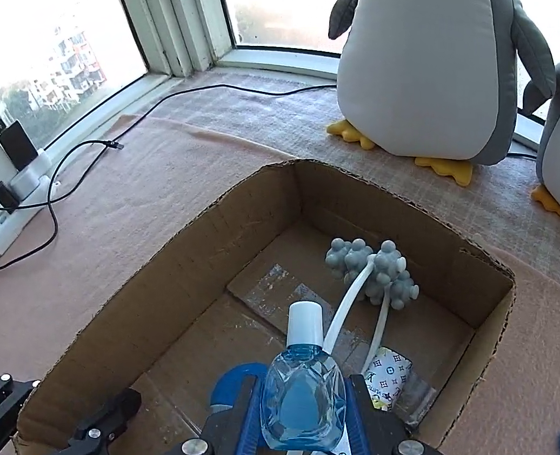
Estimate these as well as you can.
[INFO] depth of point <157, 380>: 19.7 cm.
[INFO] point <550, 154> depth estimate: 22.0 cm.
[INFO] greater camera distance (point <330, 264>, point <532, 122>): Point <532, 122>.
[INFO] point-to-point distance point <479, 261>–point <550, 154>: 17.4 cm.
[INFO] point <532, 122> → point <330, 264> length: 33.1 cm.
